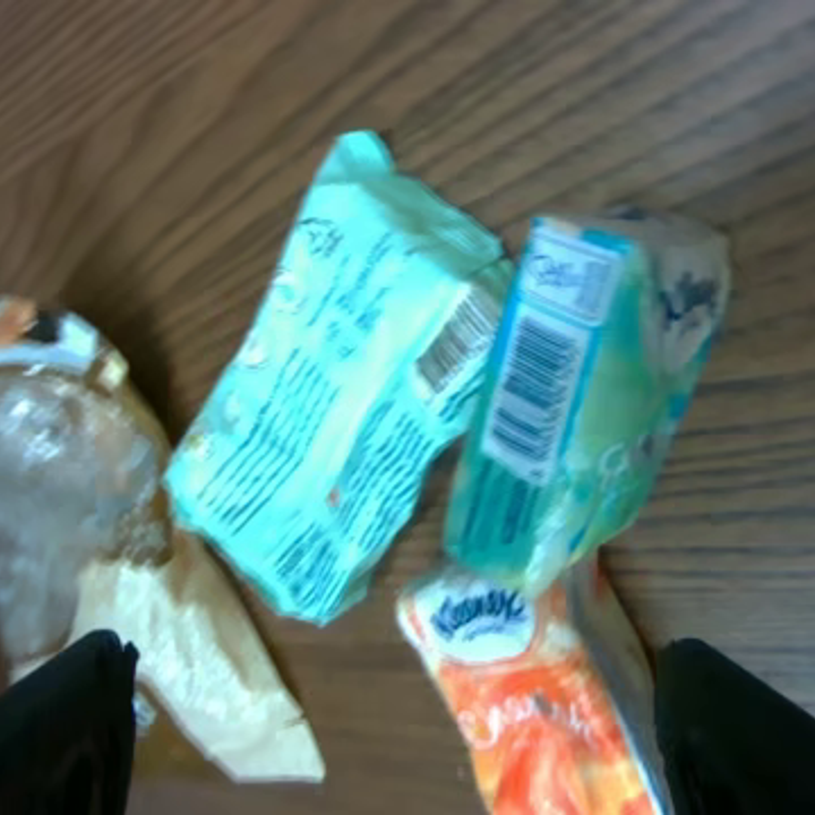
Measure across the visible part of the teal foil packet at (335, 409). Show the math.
True size ≈ 11.7 cm
Endpoints: (251, 577), (442, 200)
Size in the image = √((442 - 251)² + (577 - 200)²) = 423 px
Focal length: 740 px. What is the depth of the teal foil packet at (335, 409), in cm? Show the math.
Distance = focal length · true size / size in the image = 740 · 11.7 / 423 = 20.5 cm
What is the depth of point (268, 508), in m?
0.210
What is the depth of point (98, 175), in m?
0.255
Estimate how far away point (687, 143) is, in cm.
16.0
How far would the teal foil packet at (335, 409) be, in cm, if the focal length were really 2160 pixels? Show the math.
Distance = focal length · true size / size in the image = 2160 · 11.7 / 423 = 59.7 cm
